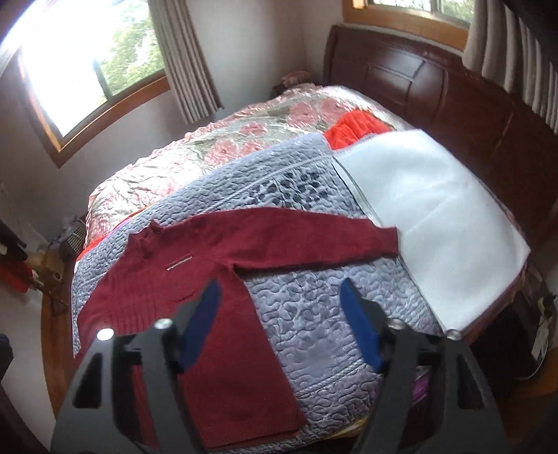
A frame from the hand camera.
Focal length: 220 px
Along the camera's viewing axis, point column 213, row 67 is 50.8 inches out.
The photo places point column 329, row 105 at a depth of 39.5 inches.
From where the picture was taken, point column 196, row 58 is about 44.3 inches away.
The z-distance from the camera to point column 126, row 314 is 16.6 inches.
